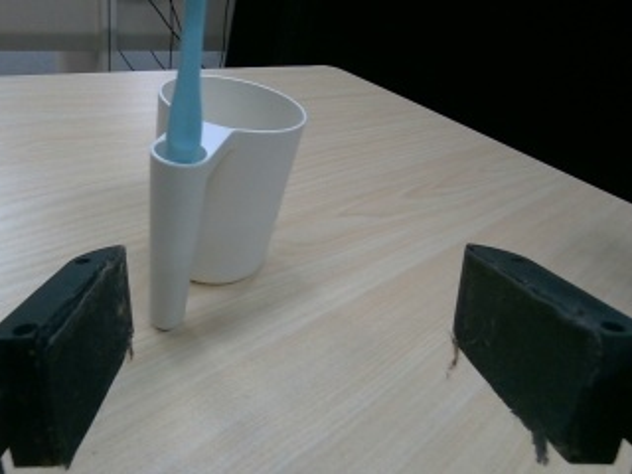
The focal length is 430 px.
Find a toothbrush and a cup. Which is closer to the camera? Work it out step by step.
Toothbrush: at (182, 139), depth ≈ 14.8 cm
Cup: at (218, 194), depth ≈ 20.6 cm
Depths: 14.8 < 20.6
Closer: toothbrush
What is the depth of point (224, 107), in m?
0.252
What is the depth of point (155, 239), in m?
0.176
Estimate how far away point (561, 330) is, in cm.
6.7
